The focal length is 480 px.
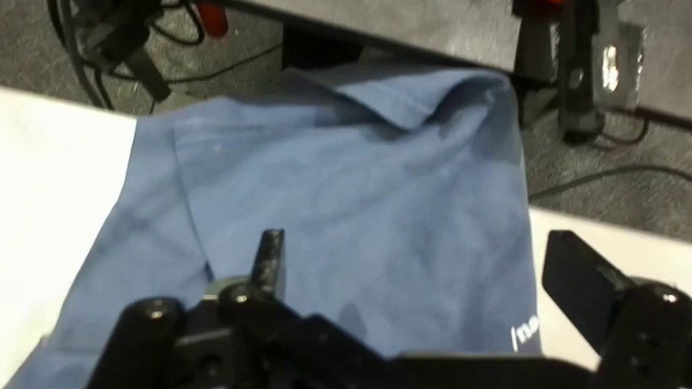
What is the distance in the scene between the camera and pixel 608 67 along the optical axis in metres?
0.224

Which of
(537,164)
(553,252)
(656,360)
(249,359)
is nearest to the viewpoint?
(656,360)

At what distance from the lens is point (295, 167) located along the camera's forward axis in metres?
0.280

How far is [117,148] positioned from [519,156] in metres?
0.237

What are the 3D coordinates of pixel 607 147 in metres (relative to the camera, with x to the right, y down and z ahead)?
(0.621, -0.114, 1.181)

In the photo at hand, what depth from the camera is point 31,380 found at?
0.830 feet

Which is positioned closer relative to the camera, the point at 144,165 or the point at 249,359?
the point at 249,359

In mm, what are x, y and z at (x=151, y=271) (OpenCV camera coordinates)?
(-110, 44, 268)

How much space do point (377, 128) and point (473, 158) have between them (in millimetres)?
58

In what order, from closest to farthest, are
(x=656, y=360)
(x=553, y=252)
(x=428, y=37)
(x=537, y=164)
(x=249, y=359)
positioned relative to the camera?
(x=656, y=360) → (x=249, y=359) → (x=553, y=252) → (x=428, y=37) → (x=537, y=164)

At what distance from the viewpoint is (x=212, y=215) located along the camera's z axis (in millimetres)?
273

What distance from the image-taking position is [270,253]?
13.7cm

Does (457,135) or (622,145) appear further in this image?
(622,145)

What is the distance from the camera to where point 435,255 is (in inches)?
10.94

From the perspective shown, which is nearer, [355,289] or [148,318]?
[148,318]

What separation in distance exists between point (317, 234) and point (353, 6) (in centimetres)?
12.7

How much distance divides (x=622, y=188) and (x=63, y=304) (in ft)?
4.019

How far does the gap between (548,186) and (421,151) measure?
97.2 cm

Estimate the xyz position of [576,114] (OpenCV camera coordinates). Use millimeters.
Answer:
(108, -38, 233)

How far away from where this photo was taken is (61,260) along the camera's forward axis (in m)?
0.269

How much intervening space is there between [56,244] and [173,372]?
217mm

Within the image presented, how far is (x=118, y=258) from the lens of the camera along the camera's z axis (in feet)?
0.883

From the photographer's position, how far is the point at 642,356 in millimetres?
90
